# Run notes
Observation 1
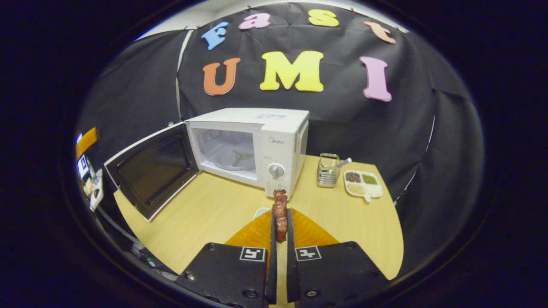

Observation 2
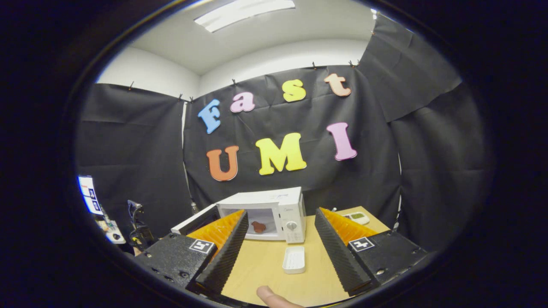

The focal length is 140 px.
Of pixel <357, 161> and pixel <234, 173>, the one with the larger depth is pixel <234, 173>.
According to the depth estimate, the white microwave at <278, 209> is 536 millimeters from the camera.
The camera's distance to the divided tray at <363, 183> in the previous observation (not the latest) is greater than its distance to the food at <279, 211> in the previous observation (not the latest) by 351 millimeters.
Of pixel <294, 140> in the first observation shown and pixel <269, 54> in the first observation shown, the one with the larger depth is pixel <269, 54> in the first observation shown.
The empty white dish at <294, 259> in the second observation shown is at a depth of 337 millimeters.
